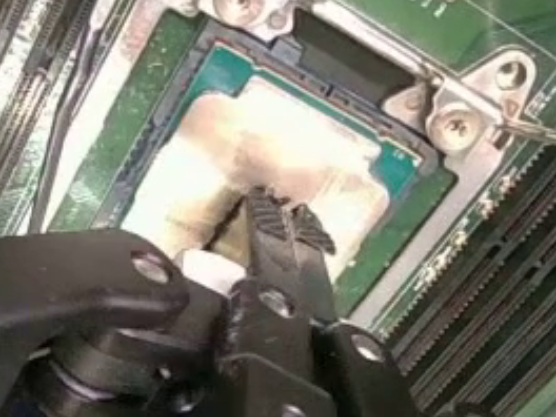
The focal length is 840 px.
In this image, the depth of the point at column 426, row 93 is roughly 158 millimeters.
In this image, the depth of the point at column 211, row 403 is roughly 94 millimeters.
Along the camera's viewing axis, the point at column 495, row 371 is 191 millimeters out.
